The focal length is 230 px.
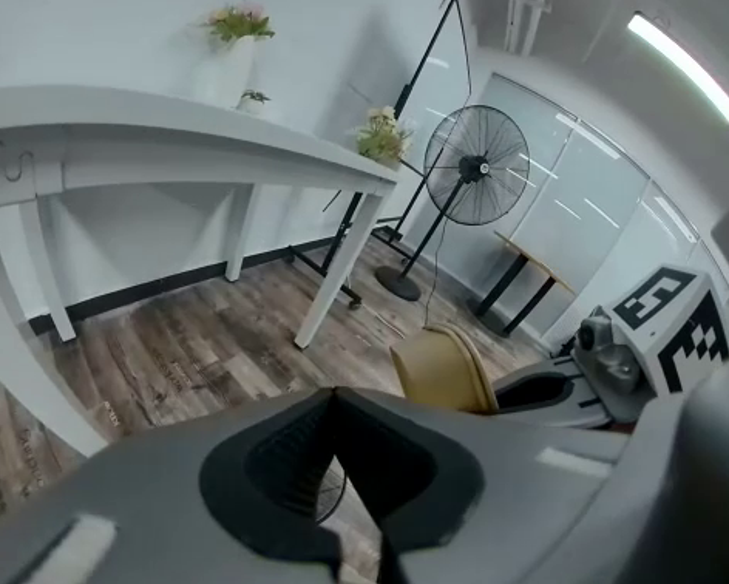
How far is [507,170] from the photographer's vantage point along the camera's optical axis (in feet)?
4.458

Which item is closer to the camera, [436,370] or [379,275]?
[436,370]

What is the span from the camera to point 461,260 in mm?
2886

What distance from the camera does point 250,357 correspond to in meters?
0.805

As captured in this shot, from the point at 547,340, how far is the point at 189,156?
380.0 cm

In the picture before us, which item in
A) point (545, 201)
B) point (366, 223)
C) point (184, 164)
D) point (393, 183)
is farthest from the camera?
point (545, 201)

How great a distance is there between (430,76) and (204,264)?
157.3cm

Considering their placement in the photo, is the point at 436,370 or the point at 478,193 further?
the point at 478,193

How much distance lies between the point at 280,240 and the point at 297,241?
18.1 centimetres

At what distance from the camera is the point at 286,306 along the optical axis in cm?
110.9

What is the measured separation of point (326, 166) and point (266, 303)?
879mm

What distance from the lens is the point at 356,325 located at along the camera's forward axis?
50.14 inches

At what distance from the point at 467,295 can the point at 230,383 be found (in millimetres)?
2579

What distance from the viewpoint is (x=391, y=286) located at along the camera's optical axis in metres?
1.792

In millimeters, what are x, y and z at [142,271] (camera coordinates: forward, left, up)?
(637, 808, 65)

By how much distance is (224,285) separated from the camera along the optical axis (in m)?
1.001

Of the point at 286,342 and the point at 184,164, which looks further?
the point at 286,342

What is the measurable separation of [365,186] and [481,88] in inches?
119.87

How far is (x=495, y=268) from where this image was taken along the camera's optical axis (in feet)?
9.061

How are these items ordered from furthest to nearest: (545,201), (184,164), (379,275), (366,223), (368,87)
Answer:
(545,201)
(379,275)
(368,87)
(366,223)
(184,164)

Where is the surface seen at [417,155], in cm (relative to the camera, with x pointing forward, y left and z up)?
(153.8, -40.7, 98.8)

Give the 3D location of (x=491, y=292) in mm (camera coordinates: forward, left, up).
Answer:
(2290, -1310, -19)

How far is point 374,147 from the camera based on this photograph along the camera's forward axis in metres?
0.549
